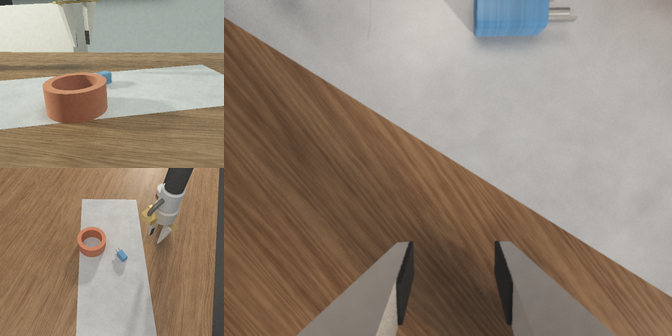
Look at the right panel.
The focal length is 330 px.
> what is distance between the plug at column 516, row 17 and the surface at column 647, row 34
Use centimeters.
They're about 8.3cm apart.
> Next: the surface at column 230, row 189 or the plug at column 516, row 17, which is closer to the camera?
That would be the plug at column 516, row 17.
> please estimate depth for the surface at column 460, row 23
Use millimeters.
Estimated at 195mm.
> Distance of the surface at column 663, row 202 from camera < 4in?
No
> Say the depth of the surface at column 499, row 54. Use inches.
The surface at column 499, row 54 sits about 7.8in away.
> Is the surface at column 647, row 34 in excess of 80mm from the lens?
Yes
